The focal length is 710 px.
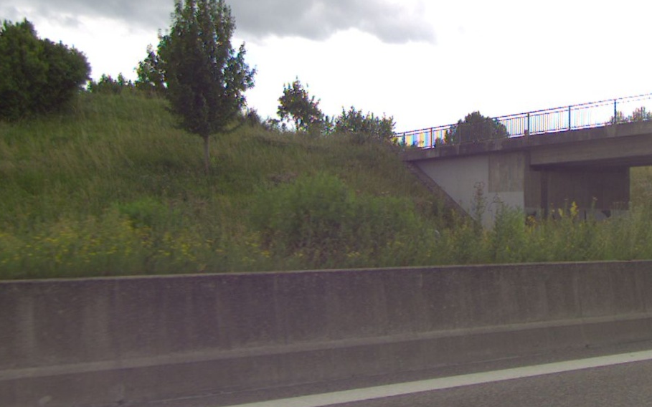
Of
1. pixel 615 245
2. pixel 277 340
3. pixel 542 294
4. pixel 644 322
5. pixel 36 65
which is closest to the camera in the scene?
pixel 277 340

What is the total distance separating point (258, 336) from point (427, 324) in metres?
1.75

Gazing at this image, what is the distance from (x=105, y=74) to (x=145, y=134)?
30.4 metres

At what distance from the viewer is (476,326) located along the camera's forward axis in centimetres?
706

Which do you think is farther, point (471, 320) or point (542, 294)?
point (542, 294)

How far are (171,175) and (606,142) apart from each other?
21894mm

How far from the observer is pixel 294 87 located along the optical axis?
78.4 metres

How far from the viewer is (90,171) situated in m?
34.0

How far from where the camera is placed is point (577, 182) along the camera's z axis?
40.1 m

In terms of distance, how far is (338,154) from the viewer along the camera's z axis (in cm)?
4254

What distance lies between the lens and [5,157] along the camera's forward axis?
3275cm

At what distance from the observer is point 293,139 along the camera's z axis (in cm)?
4297

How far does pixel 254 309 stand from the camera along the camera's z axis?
6.03 m

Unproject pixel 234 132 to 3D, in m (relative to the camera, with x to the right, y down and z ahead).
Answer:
(-5.42, -4.09, 42.32)

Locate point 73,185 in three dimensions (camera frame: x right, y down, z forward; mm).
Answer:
(-11350, -766, 32507)

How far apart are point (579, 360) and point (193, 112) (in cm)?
3209

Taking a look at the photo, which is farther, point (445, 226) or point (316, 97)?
point (316, 97)

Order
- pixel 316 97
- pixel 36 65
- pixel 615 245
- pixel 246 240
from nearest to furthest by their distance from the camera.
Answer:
pixel 246 240
pixel 615 245
pixel 36 65
pixel 316 97

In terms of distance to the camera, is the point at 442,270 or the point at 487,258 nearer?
the point at 442,270

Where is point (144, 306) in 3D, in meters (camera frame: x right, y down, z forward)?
(-1.40, 0.77, 5.57)

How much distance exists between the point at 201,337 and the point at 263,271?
76cm

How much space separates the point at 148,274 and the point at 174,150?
33727mm

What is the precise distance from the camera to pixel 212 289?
5.88 metres
